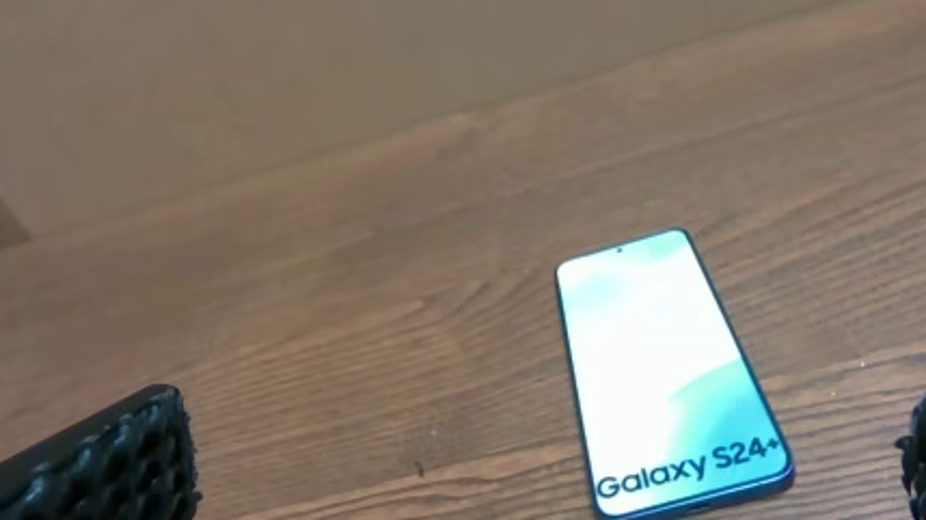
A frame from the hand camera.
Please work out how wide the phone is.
~7.3 cm.

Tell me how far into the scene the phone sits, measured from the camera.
~26.9 cm.

